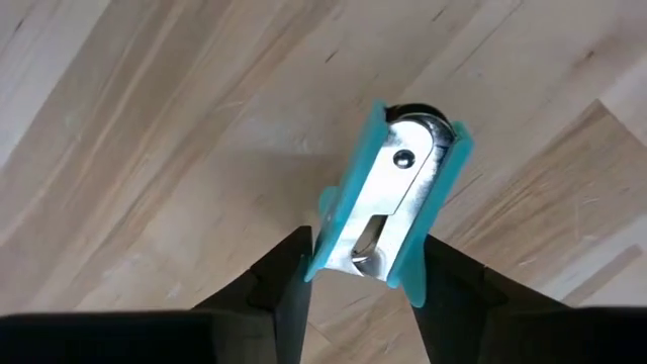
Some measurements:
Which is closer to the camera if you compare the teal staple remover located at (389, 202) and the spot at (72, 36)? Reply in plain English.

Comparing the teal staple remover located at (389, 202) with the spot at (72, 36), the nearer to the camera is the teal staple remover located at (389, 202).

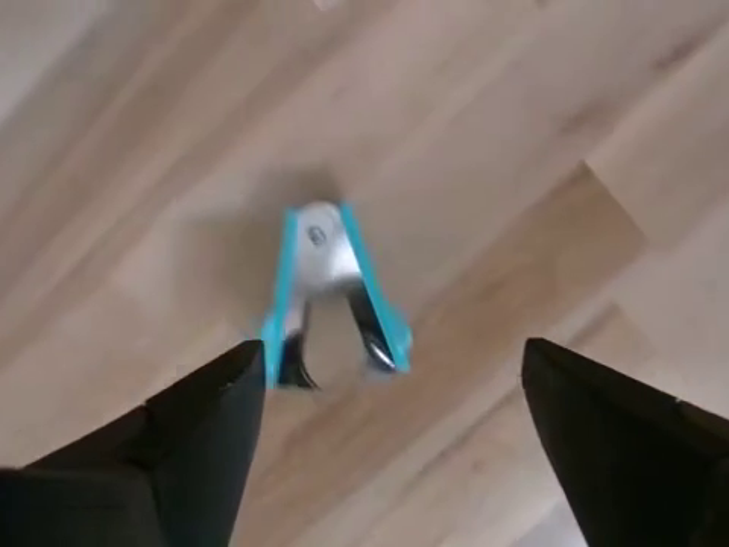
Which is closer to the camera if you compare the spot at (99, 418) and the spot at (670, 409)? Reply in plain English.

Comparing the spot at (99, 418) with the spot at (670, 409), the nearer to the camera is the spot at (670, 409).

